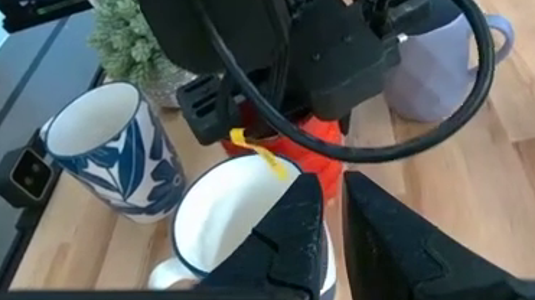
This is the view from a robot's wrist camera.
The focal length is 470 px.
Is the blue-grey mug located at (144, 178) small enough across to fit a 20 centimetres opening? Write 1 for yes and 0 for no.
1
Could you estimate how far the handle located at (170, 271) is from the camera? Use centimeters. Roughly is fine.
26 centimetres
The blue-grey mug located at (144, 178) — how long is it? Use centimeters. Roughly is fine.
13 centimetres
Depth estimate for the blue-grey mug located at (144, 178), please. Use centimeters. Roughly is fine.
38 centimetres
